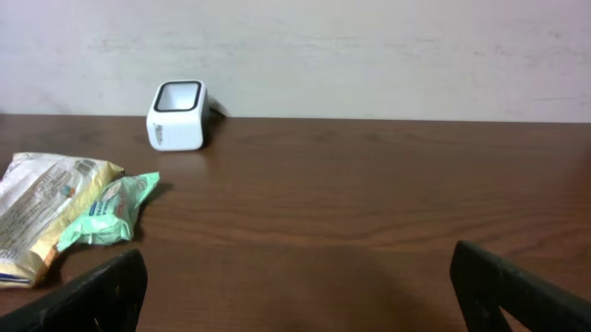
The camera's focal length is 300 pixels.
In the approach direction, what's the distance between the fingertips and the green packet at (103, 225)? Reply in plain English.
Answer:
Roughly 0.178m ahead of the tips.
How far is the white barcode scanner at (179, 111) from the end of the gripper fingers? Reply in plain English.
Answer:
Roughly 0.441m.
How distant is the yellow snack bag at (52, 183) from the gripper fingertips? Reply in plain English.
Answer:
I'd put it at 0.356m.
